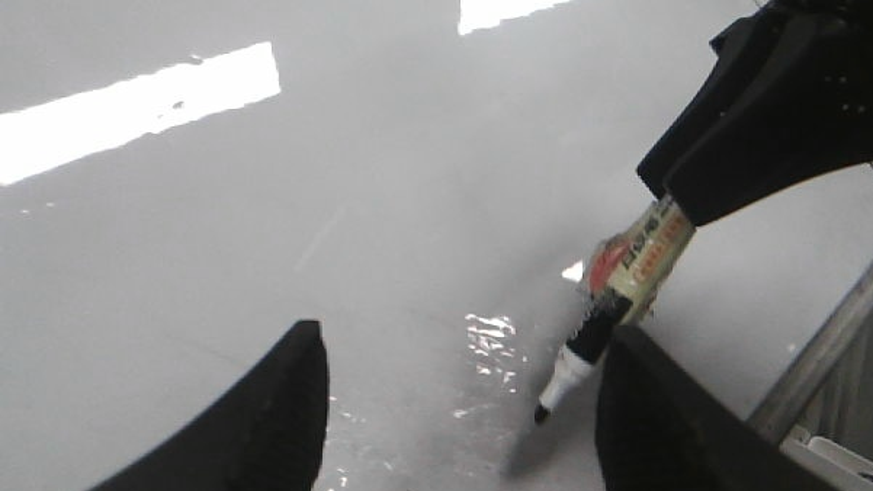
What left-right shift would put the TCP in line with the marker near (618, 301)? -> Right: 5.7cm.
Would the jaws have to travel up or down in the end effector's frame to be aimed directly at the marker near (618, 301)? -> Down.
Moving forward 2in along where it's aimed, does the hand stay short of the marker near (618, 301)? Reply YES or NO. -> YES.
